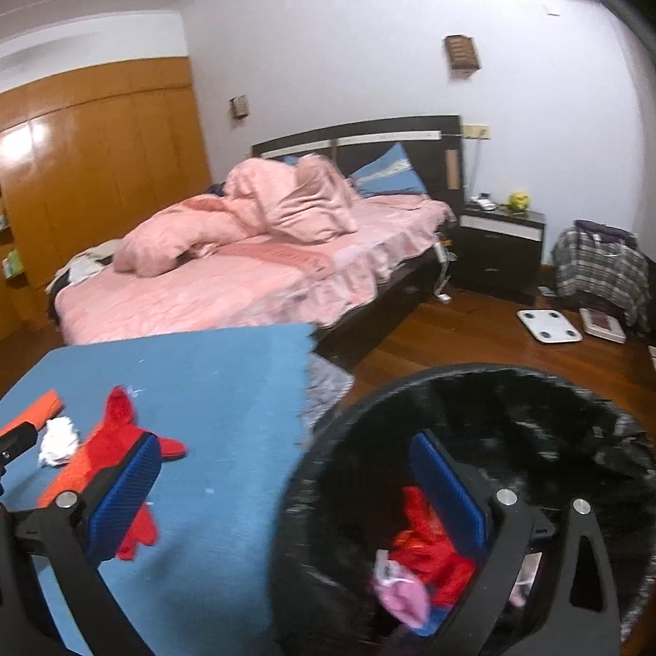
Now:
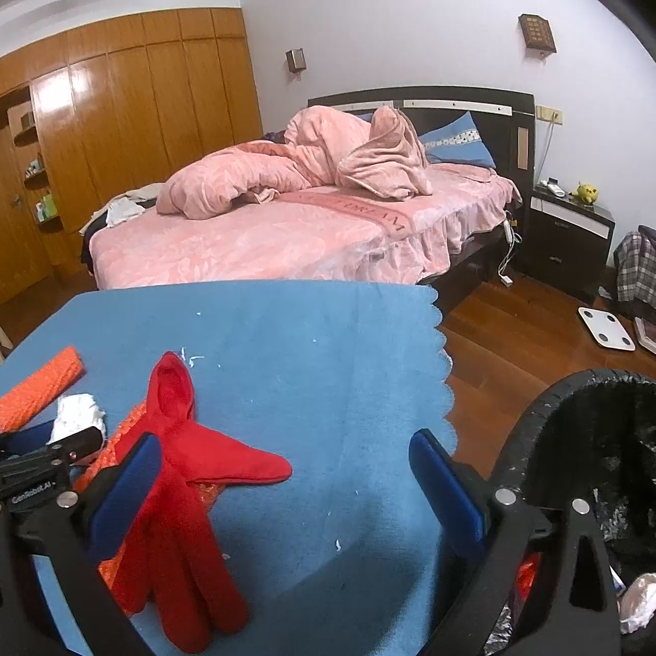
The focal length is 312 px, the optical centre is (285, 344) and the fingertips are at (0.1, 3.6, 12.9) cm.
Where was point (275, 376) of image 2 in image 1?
[186, 397]
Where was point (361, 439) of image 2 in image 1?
[232, 429]
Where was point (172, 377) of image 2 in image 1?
[120, 402]
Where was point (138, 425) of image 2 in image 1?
[99, 433]
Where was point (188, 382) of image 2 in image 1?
[130, 403]
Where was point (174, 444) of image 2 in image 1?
[119, 437]
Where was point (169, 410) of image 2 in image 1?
[119, 421]
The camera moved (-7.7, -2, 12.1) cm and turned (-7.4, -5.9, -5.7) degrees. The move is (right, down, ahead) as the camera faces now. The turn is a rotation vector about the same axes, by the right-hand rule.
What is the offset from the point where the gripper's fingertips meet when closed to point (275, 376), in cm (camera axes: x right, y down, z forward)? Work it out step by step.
In image 1: (186, 397)
Lens distortion: too large to triangulate
Estimated depth ≈ 24.8 cm
Right of the camera = (x − centre x) × depth ÷ focal length = (275 − 285) × 24.8 ÷ 312 = -0.8 cm
Down from the camera = (y − centre y) × depth ÷ focal length = (376 − 344) × 24.8 ÷ 312 = 2.5 cm
From the fingertips = (right, down, depth) − fingertips = (-0.8, 2.5, 24.8) − (0.1, 3.6, 12.9) = (-0.9, -1.1, 11.9) cm
Would the fingertips close on that exact spot? no
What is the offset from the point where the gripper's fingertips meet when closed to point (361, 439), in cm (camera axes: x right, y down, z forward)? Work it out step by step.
In image 1: (232, 429)
Lens distortion: too large to triangulate
Estimated depth ≈ 19.1 cm
Right of the camera ≈ 4.9 cm
Down from the camera ≈ 6.1 cm
From the fingertips = (right, down, depth) − fingertips = (4.9, 6.1, 19.1) − (0.1, 3.6, 12.9) = (4.8, 2.5, 6.2) cm
Would the fingertips close on that exact spot? no
